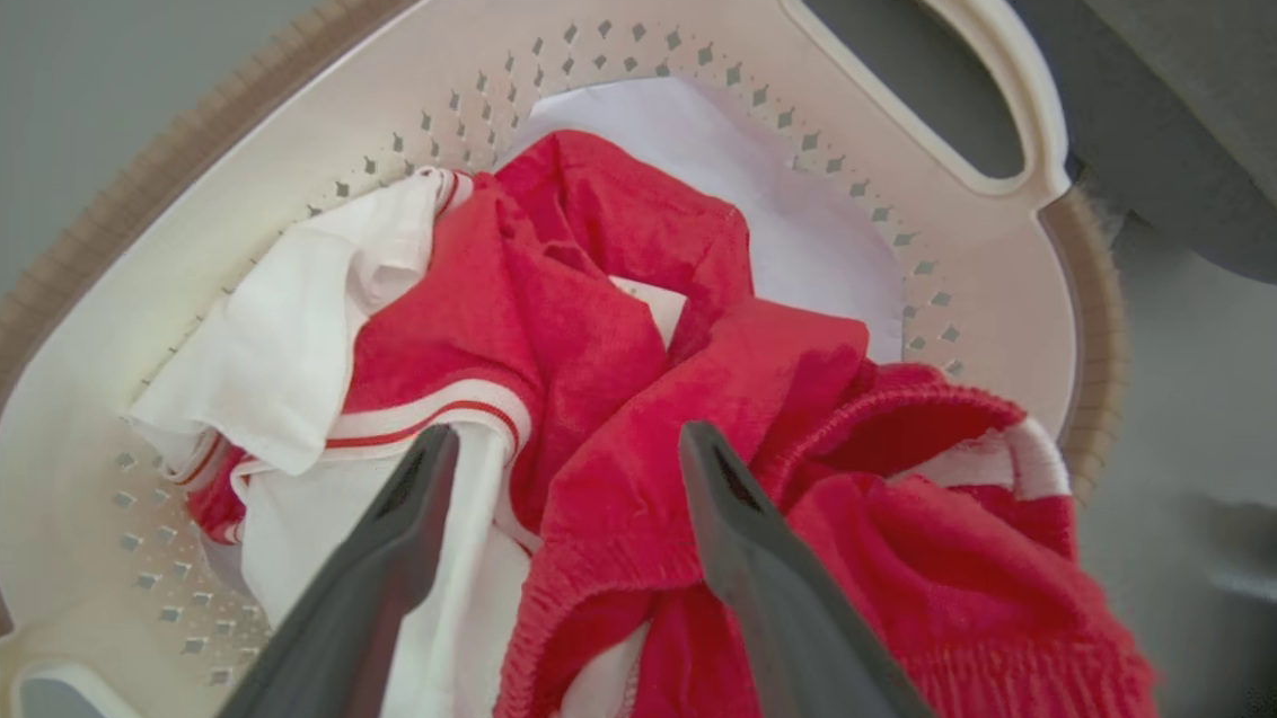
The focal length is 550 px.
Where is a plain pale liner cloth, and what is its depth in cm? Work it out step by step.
Pixel: (804, 223)
Edge pixels: (569, 92), (902, 287)
Apparent size = sqrt((902 - 569)^2 + (287 - 92)^2) = 386 px
Actual size ≈ 15.9 cm
Distance from the camera = focal length * actual size / apparent size = 550 * 15.9 / 386 = 22.7 cm
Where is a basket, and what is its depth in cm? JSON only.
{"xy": [626, 11], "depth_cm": 20.2}
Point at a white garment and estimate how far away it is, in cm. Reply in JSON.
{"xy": [287, 336], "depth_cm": 17.4}
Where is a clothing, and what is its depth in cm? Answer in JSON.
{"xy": [570, 336], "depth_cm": 17.5}
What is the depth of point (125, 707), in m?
0.143
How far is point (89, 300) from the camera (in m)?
0.153
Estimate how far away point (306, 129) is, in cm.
17.6
